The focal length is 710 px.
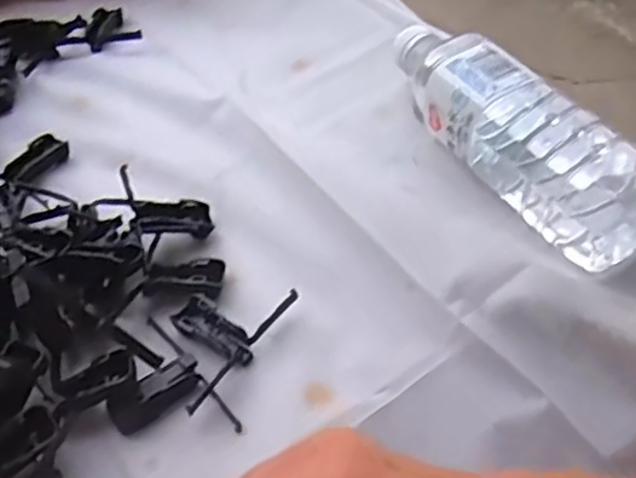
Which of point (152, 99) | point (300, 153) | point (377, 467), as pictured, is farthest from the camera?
point (152, 99)

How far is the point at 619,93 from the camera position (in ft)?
4.45

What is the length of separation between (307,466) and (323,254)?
189 mm

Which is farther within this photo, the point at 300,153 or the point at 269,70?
the point at 269,70

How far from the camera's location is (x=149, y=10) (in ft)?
1.99

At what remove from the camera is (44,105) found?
525mm

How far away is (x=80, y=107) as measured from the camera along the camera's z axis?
0.52 meters

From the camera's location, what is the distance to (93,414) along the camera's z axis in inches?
14.12

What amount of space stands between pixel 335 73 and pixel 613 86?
1002 mm

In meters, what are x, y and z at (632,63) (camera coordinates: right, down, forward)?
(0.632, -0.352, 1.421)

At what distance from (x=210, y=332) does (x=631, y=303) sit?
0.22 m

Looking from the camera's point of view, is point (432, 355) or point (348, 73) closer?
point (432, 355)

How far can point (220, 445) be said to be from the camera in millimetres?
347

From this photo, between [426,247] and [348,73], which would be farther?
[348,73]

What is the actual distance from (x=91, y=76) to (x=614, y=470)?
444mm

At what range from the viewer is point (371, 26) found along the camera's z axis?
565 mm

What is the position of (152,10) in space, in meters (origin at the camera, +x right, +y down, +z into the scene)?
(-0.141, -0.196, 0.609)

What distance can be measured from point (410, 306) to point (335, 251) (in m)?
0.06

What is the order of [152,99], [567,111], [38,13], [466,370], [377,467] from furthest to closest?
[38,13], [152,99], [567,111], [466,370], [377,467]

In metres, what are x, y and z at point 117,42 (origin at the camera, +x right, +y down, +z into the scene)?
(-0.161, -0.157, 0.572)

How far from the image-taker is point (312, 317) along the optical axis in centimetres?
38.9

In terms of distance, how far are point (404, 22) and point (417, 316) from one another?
0.29 meters

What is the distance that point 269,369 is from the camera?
37.5 centimetres
